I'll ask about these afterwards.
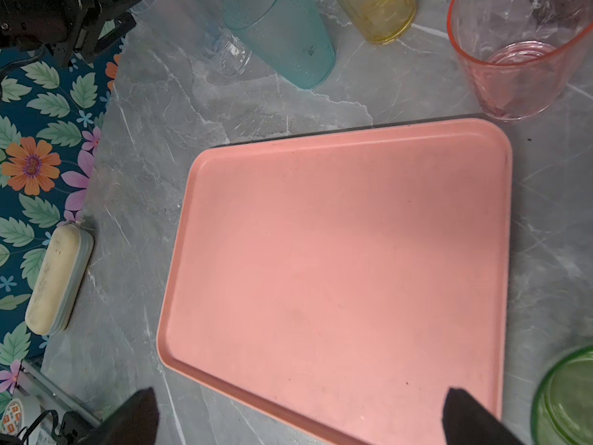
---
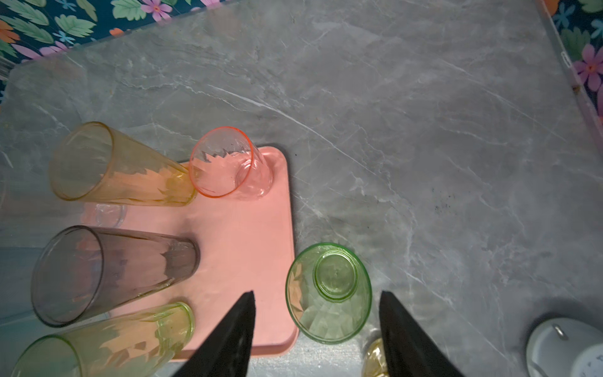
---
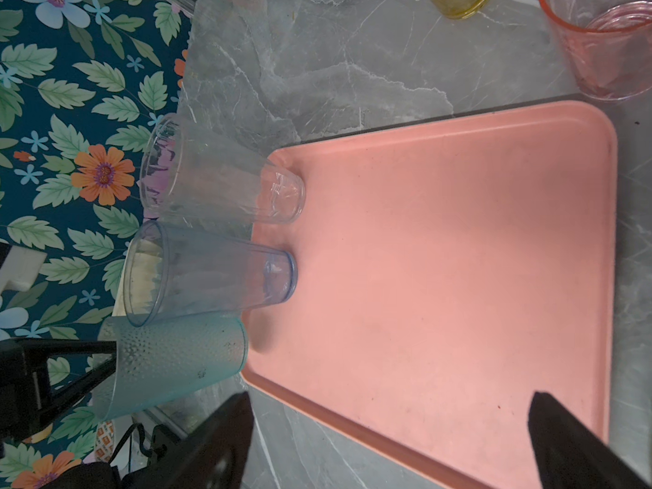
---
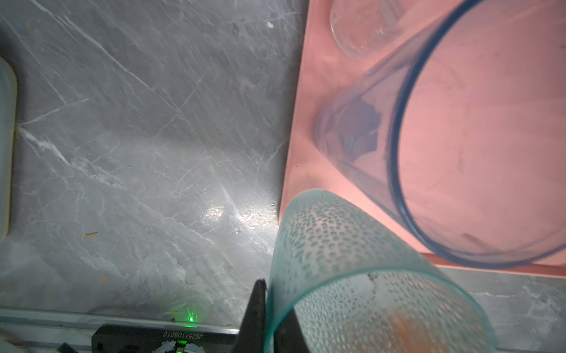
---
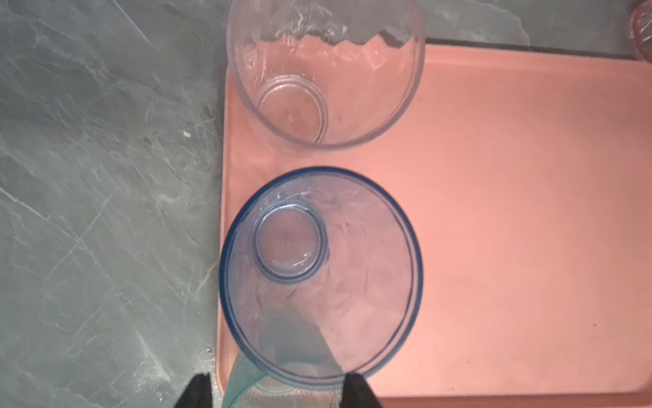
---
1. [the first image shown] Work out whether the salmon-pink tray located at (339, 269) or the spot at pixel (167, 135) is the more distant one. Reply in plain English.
The spot at pixel (167, 135), I'd say.
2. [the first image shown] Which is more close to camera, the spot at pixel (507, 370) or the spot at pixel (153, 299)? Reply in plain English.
The closer one is the spot at pixel (507, 370).
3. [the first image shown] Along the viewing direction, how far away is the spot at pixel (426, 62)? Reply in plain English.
Approximately 12.3 in.
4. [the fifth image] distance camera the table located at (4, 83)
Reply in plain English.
Estimated at 9.5 in.
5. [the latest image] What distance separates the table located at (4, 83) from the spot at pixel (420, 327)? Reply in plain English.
It comes to 14.3 in.
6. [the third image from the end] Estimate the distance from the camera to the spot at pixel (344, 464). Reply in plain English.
The camera is 12.1 in from the spot at pixel (344, 464).
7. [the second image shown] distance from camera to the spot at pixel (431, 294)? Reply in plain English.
I'd estimate 10.3 in.
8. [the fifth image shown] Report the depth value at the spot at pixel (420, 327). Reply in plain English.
The depth is 12.1 in.
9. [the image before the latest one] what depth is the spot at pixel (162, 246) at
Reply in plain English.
Estimated at 8.3 in.
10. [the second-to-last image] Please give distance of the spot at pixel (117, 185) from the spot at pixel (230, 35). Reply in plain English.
I get 6.8 in.
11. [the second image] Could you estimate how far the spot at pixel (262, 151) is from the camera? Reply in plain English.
13.5 in, roughly.
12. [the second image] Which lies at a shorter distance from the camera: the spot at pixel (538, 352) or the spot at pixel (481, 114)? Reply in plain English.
The spot at pixel (538, 352), by the look of it.
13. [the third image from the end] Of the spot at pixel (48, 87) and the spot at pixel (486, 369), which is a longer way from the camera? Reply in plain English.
It's the spot at pixel (48, 87).
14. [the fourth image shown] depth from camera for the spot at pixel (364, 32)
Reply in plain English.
The spot at pixel (364, 32) sits about 6.8 in away.
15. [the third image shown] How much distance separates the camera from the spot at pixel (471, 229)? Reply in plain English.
Maybe 9.4 in.
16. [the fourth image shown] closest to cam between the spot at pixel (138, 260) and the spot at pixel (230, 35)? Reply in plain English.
The spot at pixel (230, 35), it seems.
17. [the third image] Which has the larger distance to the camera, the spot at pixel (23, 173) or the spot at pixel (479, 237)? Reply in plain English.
The spot at pixel (23, 173), by depth.
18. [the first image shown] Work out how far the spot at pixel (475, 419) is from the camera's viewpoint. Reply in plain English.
About 3.2 in from the camera.
